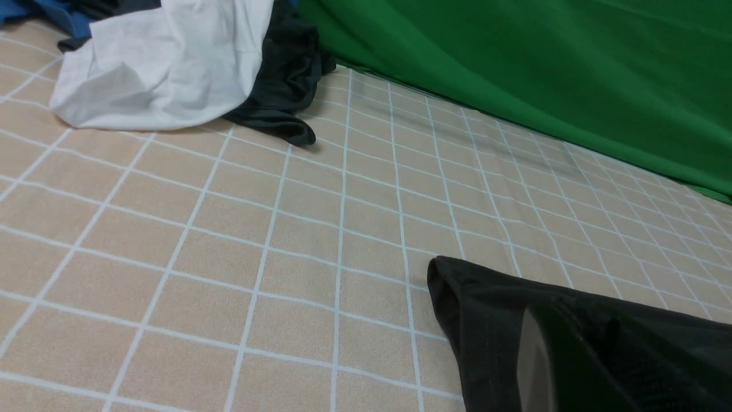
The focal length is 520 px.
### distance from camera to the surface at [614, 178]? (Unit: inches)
That's 26.6 inches.

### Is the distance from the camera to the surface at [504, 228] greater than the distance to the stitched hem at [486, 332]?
yes

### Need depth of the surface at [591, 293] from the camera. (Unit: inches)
Maybe 16.3 inches.

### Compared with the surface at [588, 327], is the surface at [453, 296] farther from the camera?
yes

